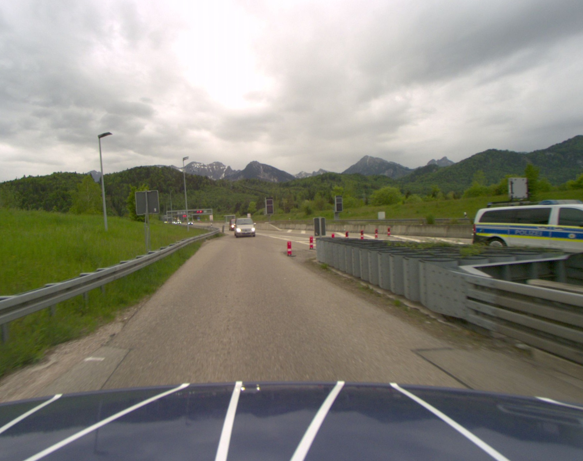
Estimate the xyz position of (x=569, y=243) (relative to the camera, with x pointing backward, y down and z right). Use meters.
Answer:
(-11.14, 0.40, 8.47)

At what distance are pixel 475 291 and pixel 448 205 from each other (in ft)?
185

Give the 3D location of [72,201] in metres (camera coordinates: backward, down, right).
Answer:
(-44.71, -4.89, -36.75)

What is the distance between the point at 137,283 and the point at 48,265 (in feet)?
8.21

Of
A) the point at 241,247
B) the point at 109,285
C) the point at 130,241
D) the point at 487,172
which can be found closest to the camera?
the point at 109,285

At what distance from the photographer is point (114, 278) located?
610cm

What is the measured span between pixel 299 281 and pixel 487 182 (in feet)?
224

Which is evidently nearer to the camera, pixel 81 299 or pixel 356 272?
pixel 81 299

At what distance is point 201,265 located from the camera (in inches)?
479

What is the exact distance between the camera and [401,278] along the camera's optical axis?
6.29 m

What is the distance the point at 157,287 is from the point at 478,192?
6631cm

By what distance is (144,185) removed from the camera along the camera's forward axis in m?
42.8

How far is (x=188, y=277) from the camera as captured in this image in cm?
937

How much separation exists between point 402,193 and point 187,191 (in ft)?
193

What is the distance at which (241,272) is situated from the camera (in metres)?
10.5

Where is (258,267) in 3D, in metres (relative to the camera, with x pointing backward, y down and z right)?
(-11.59, 1.44, -1.39)

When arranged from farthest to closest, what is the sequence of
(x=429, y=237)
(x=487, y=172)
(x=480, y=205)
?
(x=487, y=172) → (x=480, y=205) → (x=429, y=237)

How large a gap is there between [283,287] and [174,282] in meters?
3.26

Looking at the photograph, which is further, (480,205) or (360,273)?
(480,205)

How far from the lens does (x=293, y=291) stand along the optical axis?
7594 millimetres

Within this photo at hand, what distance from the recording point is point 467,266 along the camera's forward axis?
5.84 m

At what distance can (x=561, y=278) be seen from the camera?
5.66 m

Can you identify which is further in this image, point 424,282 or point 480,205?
point 480,205
